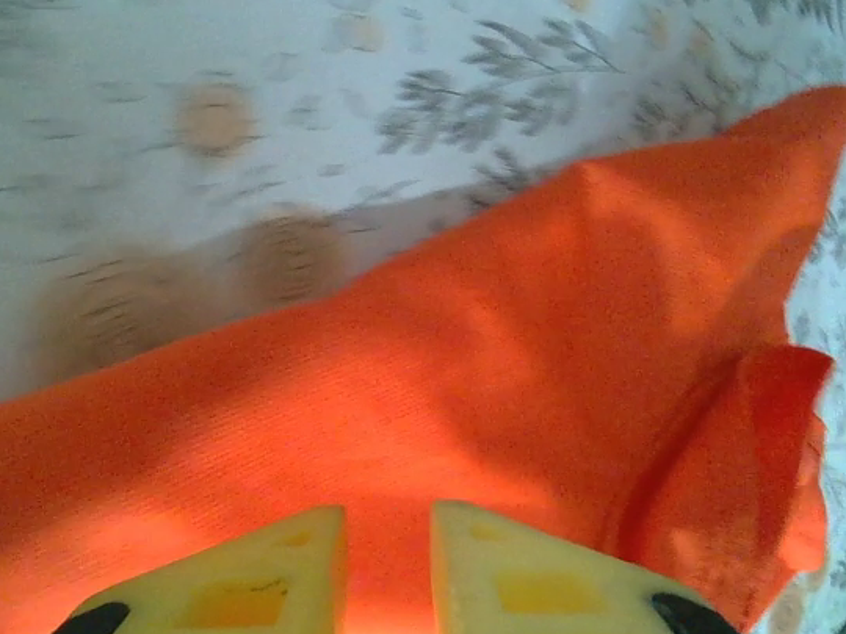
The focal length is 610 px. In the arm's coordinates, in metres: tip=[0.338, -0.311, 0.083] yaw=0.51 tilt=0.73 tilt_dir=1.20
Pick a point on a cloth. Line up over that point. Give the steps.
Cloth: at (614, 396)
Going straight down, the gripper lands at: (296, 485)
Offset right in the picture ≈ 0.115 m
Offset up in the picture ≈ 0.005 m
Picture right, in the arm's axes = (cos(yaw), sin(yaw)) = (cos(0.51), sin(0.51)) = (0.873, 0.488)
Picture up, in the arm's axes = (-sin(yaw), cos(yaw)) = (-0.488, 0.873)
Move = offset right × picture right + offset up × picture up = 0.115 × (0.873, 0.488) + 0.005 × (-0.488, 0.873) = (0.098, 0.060) m
Goal = tip + move = (0.338, -0.311) + (0.098, 0.060) = (0.436, -0.251) m
Length of the move = √(0.098² + 0.060²) = 0.115 m
Already lined up (within 0.02 m)? 0.115 ≥ 0.02, so no
